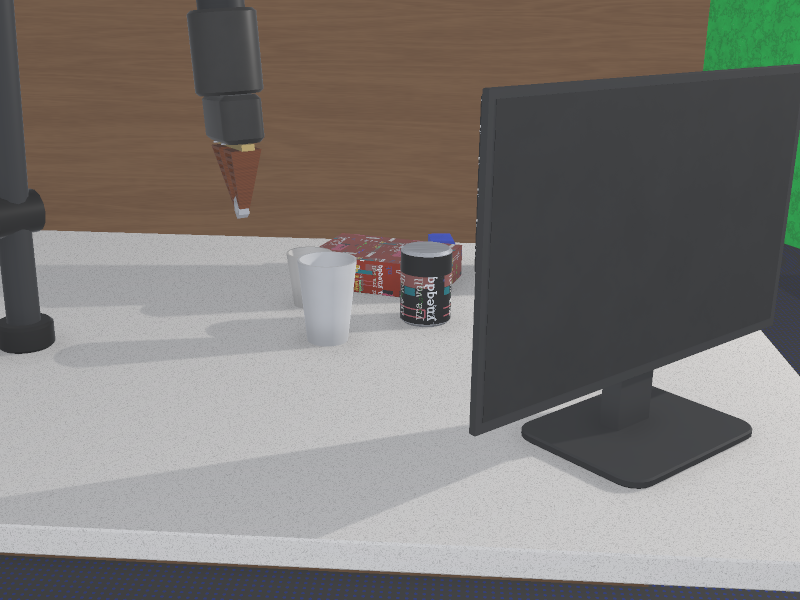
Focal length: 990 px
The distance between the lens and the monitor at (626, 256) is 3 feet.
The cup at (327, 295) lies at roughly 4 feet from the camera.
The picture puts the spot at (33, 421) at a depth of 4 feet.
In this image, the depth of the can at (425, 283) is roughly 5 feet.
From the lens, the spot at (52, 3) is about 6 feet away.
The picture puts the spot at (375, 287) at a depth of 5 feet.
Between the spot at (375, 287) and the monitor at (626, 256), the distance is 2 feet.
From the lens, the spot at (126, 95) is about 6 feet away.
